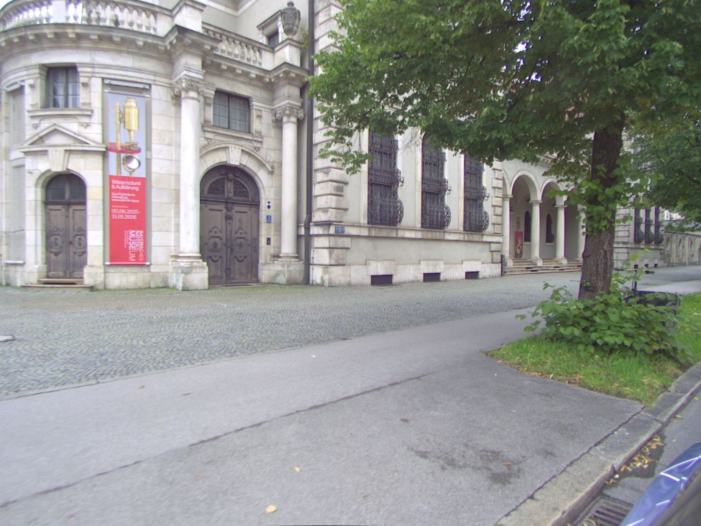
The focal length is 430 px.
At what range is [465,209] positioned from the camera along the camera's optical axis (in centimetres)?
1969

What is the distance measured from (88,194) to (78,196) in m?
1.25

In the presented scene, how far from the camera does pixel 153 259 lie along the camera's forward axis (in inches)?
505

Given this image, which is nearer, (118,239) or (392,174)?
(118,239)

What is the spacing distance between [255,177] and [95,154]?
5083 millimetres

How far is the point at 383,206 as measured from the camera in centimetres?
1717

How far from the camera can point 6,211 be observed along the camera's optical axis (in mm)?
12977

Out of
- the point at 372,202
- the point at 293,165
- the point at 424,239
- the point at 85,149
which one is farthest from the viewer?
the point at 424,239

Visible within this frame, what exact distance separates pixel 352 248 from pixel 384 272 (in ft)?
5.81

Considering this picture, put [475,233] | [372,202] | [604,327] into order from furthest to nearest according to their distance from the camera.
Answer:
[475,233]
[372,202]
[604,327]

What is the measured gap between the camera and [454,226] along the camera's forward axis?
1927 centimetres

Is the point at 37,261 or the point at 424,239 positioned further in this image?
the point at 424,239

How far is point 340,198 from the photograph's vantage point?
1467 centimetres

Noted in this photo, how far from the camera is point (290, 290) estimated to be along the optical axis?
43.5 feet

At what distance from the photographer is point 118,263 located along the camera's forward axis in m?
12.4

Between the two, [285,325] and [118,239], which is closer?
[285,325]

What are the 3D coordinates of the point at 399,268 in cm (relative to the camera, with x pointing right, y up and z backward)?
(186, -21, -1679)

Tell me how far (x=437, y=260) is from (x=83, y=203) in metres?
13.1

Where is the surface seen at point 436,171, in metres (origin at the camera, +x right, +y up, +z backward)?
(3.61, 3.74, -18.64)

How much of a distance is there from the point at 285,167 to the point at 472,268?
998 centimetres

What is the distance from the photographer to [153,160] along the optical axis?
12740 millimetres

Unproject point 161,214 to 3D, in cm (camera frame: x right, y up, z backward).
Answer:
(-573, 143, -1292)

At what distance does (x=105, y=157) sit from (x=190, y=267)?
4.00 meters
